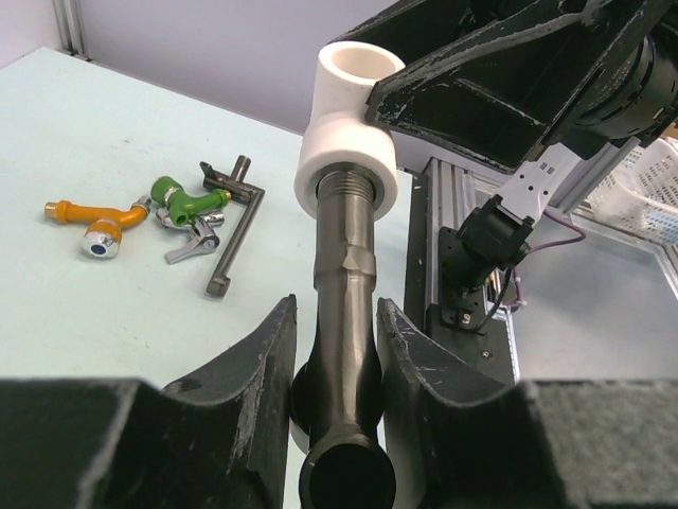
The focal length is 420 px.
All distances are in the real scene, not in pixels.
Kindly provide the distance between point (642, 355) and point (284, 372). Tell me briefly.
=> Best guess: 0.73 metres.
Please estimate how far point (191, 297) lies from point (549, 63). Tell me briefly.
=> Somewhere around 0.43 metres.
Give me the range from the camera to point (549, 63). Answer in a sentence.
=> I'd say 0.17 metres.
